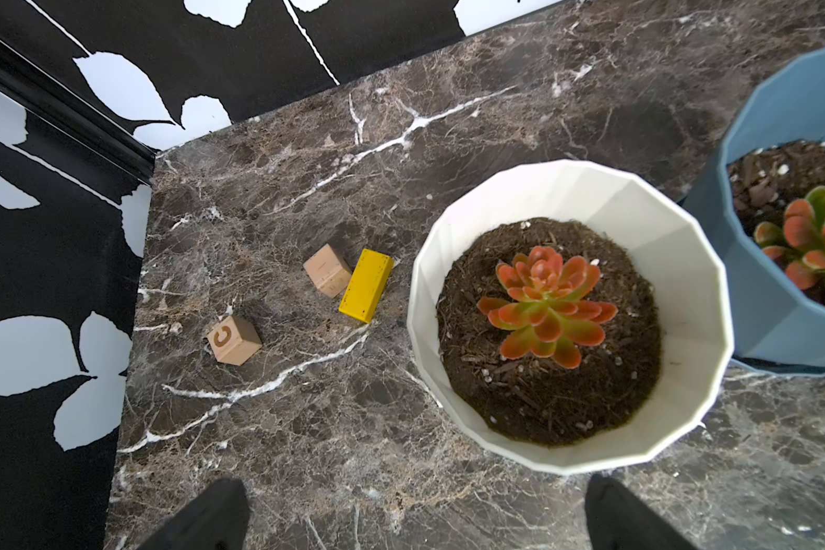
tool tip to the blue pot at (816, 97):
27cm
jaw alignment to the orange succulent at (546, 305):
Right by 7cm, up by 0cm
the orange succulent at (546, 305) depth (from camera):
18cm
jaw tips to the yellow block at (367, 285) forward along the gripper's pointing direction:
22cm
the yellow block at (367, 285) left or right of hand:
Left
